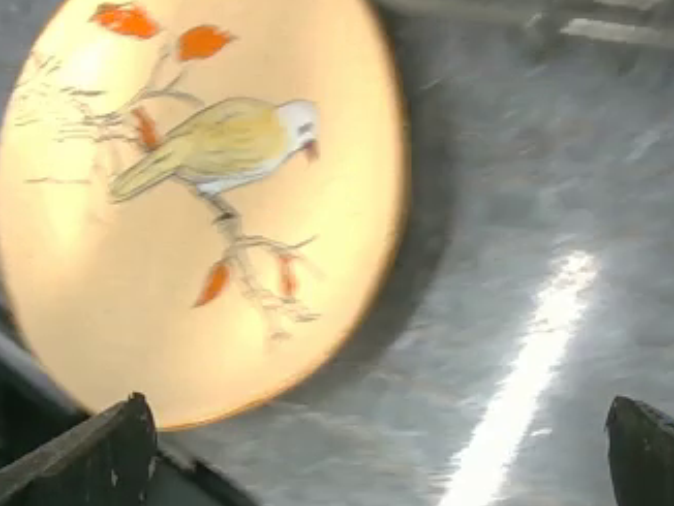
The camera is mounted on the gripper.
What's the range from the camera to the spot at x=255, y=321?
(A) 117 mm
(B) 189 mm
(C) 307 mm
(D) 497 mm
C
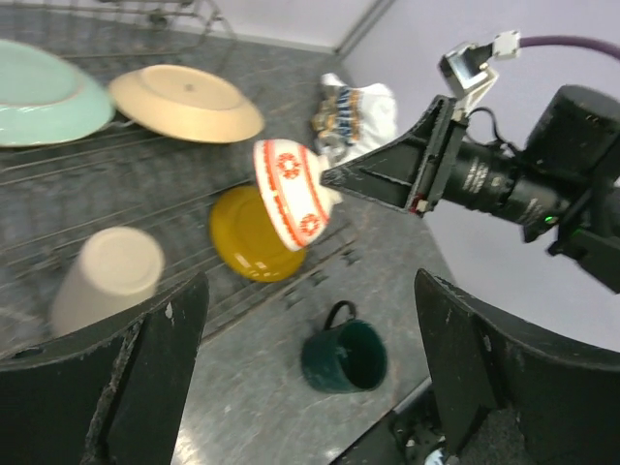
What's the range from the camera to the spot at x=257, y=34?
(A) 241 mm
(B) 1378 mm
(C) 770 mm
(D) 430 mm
C
